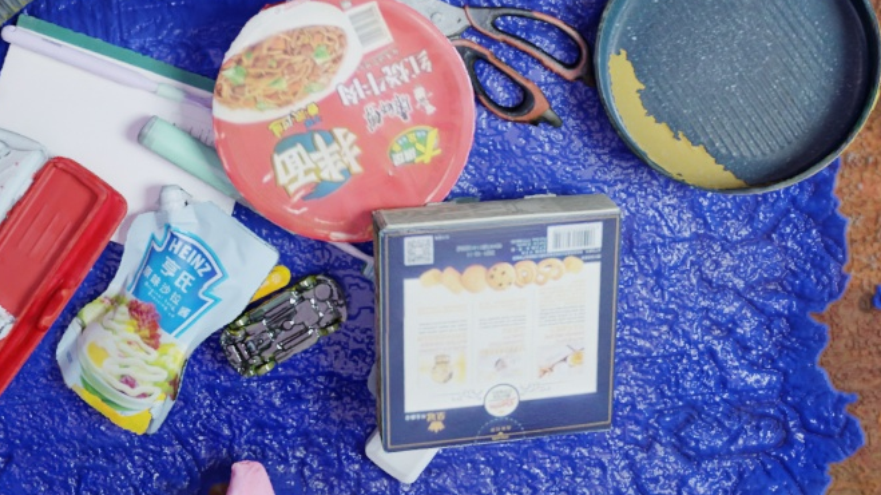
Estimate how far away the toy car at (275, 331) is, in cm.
96.3
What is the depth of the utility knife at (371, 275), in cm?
96.4
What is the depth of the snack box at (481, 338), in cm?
91.2
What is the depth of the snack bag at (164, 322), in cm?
95.2
